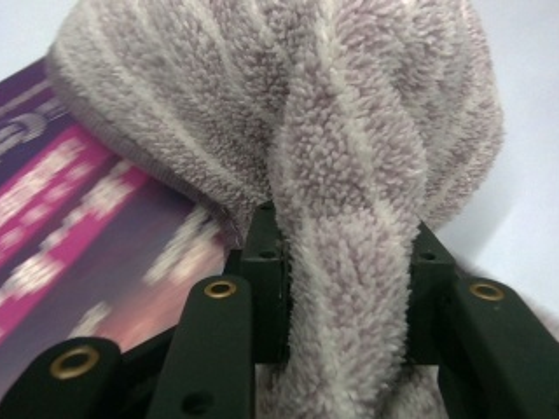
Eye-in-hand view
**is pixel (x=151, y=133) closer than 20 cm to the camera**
Yep

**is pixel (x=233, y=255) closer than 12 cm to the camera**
Yep

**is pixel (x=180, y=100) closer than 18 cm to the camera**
Yep

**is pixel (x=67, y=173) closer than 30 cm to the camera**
Yep

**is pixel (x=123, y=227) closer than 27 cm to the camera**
Yep

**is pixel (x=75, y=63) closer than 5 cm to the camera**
Nope

